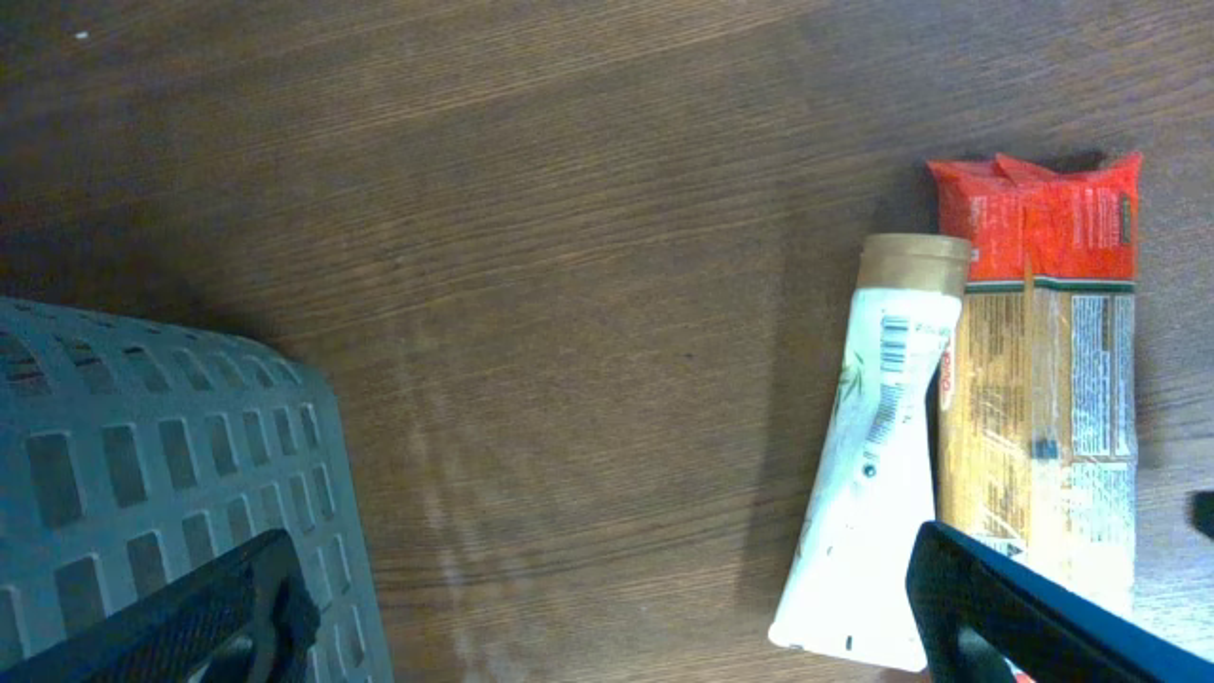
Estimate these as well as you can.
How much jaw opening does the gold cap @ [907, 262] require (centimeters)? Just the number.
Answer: 2.6
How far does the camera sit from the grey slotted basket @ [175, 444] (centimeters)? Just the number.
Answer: 21.8
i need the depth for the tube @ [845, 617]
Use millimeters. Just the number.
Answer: 308
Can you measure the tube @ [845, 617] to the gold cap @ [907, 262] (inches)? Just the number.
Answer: 7.0
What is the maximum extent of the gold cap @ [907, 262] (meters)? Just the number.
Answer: 0.048
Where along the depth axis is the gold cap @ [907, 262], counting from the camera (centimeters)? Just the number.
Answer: 28.4
